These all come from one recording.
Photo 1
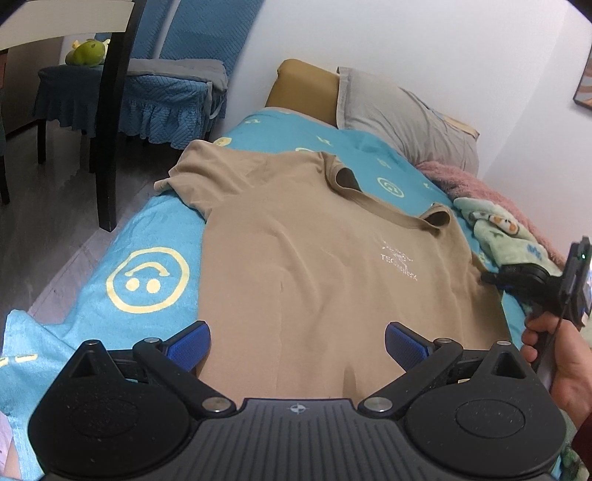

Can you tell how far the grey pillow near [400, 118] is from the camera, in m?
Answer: Estimated at 0.859 metres.
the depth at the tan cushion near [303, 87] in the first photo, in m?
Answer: Around 0.876 metres.
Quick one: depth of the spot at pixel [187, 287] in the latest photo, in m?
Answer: Roughly 0.214 metres.
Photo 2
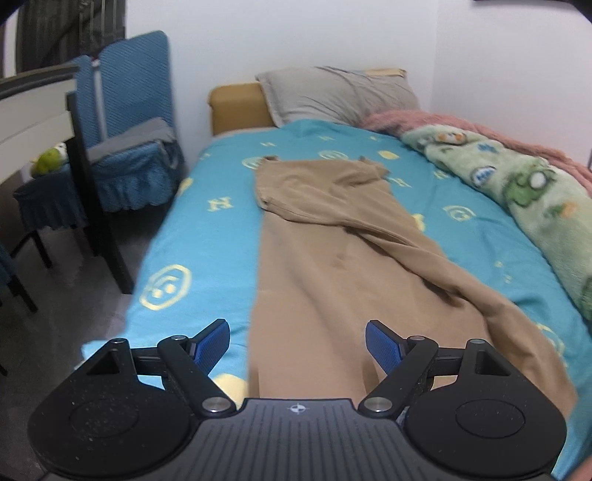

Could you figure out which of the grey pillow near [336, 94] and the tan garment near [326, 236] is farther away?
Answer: That would be the grey pillow.
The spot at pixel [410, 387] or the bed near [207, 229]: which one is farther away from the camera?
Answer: That's the bed near [207, 229].
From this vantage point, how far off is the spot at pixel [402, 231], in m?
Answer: It's roughly 0.394 metres from the lens.
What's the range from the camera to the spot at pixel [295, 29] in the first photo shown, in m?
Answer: 0.844 metres from the camera.
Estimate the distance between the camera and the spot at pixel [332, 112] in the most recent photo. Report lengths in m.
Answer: I'd estimate 0.964 metres.
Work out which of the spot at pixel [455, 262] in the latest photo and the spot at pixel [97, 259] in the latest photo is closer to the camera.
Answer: Going with the spot at pixel [455, 262] in the latest photo.
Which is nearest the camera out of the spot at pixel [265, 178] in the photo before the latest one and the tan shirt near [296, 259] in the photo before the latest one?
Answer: That would be the tan shirt near [296, 259] in the photo before the latest one.
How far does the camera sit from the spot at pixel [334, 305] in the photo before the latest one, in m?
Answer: 0.245 metres, roughly.
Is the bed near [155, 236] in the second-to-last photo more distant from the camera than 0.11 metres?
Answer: Yes
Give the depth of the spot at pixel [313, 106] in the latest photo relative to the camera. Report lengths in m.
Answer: About 0.945 metres.
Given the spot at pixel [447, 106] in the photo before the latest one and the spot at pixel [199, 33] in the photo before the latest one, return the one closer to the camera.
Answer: That would be the spot at pixel [199, 33] in the photo before the latest one.
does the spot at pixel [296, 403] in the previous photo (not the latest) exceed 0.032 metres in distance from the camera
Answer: Yes
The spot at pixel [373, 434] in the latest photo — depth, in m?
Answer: 0.049 metres, roughly.
